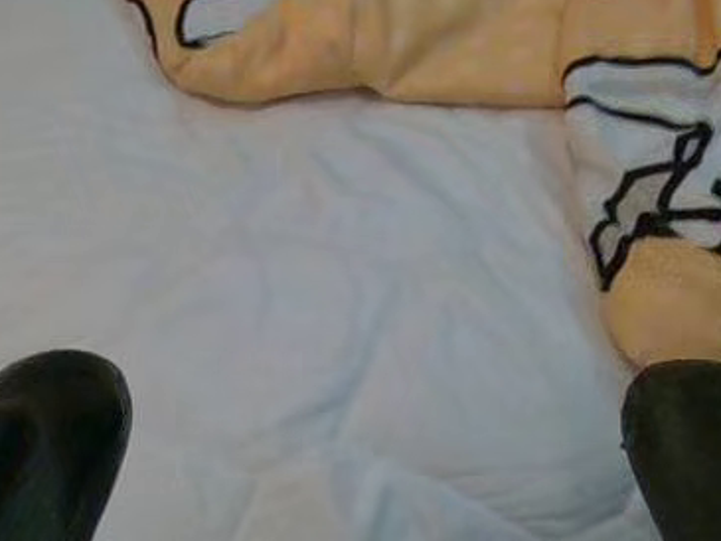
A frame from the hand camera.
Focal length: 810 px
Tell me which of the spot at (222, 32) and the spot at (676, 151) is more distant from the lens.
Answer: The spot at (222, 32).
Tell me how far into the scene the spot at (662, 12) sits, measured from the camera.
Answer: 42.9 cm.
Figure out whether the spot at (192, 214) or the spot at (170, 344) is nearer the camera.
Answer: The spot at (170, 344).
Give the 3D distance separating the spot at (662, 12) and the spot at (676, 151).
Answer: 9.4 cm.
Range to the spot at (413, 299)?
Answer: 35.2 cm.
